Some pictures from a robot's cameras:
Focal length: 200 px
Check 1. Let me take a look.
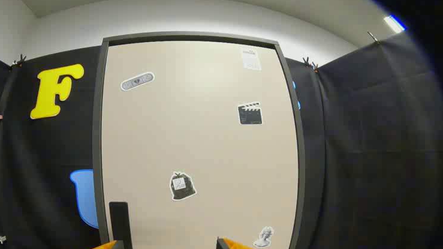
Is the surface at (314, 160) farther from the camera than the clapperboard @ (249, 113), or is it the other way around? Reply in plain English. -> Checking the surface at (314, 160) against the clapperboard @ (249, 113), the farther from the camera turns out to be the surface at (314, 160).
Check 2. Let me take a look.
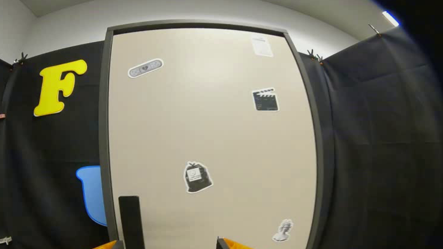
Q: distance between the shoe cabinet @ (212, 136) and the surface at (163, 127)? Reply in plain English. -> The segment joining the shoe cabinet @ (212, 136) and the surface at (163, 127) has a length of 7.5 cm.
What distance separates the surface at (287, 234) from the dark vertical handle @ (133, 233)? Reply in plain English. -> The direct distance between the surface at (287, 234) and the dark vertical handle @ (133, 233) works out to 27.1 cm.
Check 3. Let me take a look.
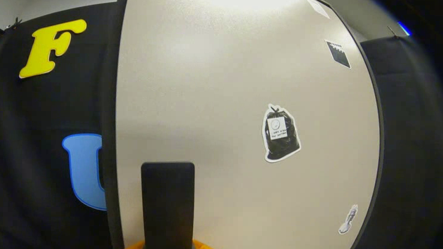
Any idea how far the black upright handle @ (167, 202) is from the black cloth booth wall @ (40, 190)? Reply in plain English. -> In the real scene, the black upright handle @ (167, 202) and the black cloth booth wall @ (40, 190) are separated by 69.8 cm, point to point.
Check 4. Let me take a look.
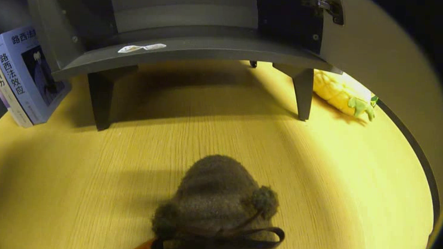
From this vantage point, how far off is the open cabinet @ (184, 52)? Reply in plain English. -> The range from the camera to the open cabinet @ (184, 52) is 21.0 cm.
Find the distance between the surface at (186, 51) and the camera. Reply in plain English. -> Measured from the camera, the surface at (186, 51) is 21.0 cm away.
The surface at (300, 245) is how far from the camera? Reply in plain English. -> In this image, the depth of the surface at (300, 245) is roughly 15.5 cm.
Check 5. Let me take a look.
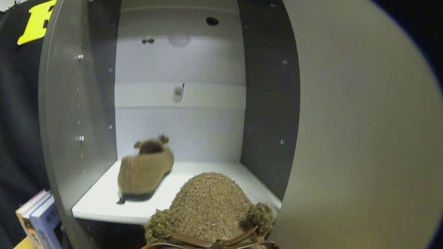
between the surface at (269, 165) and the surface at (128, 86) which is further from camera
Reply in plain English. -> Of the surface at (269, 165) and the surface at (128, 86), the one farther from the camera is the surface at (128, 86).
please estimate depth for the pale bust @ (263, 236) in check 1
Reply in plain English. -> Relative to the camera, the pale bust @ (263, 236) in check 1 sits at a depth of 30.3 cm.
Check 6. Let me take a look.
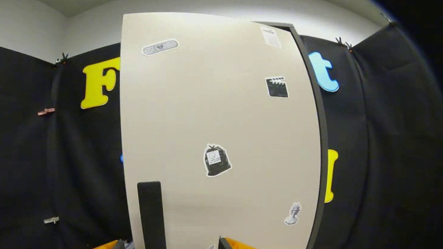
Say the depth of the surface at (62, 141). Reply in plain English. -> The surface at (62, 141) sits 81.5 cm from the camera.
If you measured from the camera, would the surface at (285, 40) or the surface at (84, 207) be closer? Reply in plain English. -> When the surface at (285, 40) and the surface at (84, 207) are compared by distance to the camera, the closer is the surface at (285, 40).
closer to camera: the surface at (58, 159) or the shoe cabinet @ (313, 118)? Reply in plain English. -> Looking at the surface at (58, 159) and the shoe cabinet @ (313, 118), what sits nearer the lens is the shoe cabinet @ (313, 118).
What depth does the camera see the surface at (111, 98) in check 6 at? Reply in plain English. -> The surface at (111, 98) in check 6 lies at roughly 88.1 cm from the camera.
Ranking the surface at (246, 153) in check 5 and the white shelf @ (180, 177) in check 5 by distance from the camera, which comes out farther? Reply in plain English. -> Looking at the surface at (246, 153) in check 5 and the white shelf @ (180, 177) in check 5, the one further back is the surface at (246, 153) in check 5.
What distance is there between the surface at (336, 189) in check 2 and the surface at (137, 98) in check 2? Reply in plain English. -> Measured in 3D, the distance from the surface at (336, 189) in check 2 to the surface at (137, 98) in check 2 is 112.6 cm.
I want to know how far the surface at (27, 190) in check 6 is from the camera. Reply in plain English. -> The estimated depth of the surface at (27, 190) in check 6 from the camera is 54.7 cm.
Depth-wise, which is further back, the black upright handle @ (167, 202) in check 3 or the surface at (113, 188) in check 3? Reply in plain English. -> Seen from the camera, of the black upright handle @ (167, 202) in check 3 and the surface at (113, 188) in check 3 the further one is the surface at (113, 188) in check 3.
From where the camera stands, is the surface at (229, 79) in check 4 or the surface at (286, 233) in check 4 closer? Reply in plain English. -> Of the surface at (229, 79) in check 4 and the surface at (286, 233) in check 4, the one in front from the camera's view is the surface at (286, 233) in check 4.
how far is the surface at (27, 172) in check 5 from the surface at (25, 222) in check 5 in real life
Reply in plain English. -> As the crow flies, the surface at (25, 222) in check 5 to the surface at (27, 172) in check 5 is 46.0 cm.
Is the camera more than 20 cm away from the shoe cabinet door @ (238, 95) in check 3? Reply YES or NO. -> NO
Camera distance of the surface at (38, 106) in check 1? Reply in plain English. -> The camera is separated from the surface at (38, 106) in check 1 by 64.0 cm.
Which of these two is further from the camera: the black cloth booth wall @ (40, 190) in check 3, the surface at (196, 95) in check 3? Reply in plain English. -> From the camera's viewpoint, the farther of the black cloth booth wall @ (40, 190) in check 3 and the surface at (196, 95) in check 3 is the black cloth booth wall @ (40, 190) in check 3.
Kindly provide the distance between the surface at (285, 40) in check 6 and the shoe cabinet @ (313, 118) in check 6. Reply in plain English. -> The distance separating the surface at (285, 40) in check 6 and the shoe cabinet @ (313, 118) in check 6 is roughly 19.6 cm.
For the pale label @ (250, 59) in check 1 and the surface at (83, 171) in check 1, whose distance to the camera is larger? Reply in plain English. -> Ranking the pale label @ (250, 59) in check 1 and the surface at (83, 171) in check 1 by depth, the farther comes out as the surface at (83, 171) in check 1.
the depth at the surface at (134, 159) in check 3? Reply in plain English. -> The z-distance from the camera to the surface at (134, 159) in check 3 is 13.8 cm.
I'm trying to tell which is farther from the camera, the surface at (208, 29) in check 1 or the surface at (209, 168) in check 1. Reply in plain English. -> Seen from the camera, of the surface at (208, 29) in check 1 and the surface at (209, 168) in check 1 the further one is the surface at (208, 29) in check 1.
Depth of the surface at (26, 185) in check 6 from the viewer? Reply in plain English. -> The surface at (26, 185) in check 6 sits 54.9 cm from the camera.
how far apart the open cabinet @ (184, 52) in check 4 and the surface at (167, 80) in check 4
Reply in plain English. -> The straight-line distance between the open cabinet @ (184, 52) in check 4 and the surface at (167, 80) in check 4 is 21.7 cm.
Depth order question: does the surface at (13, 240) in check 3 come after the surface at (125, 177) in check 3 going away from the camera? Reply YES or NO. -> YES
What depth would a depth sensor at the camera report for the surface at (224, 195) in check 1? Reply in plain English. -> The surface at (224, 195) in check 1 has a depth from the camera of 30.5 cm.
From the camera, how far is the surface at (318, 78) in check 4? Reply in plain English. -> Seen from the camera, the surface at (318, 78) in check 4 lies at a depth of 37.7 cm.
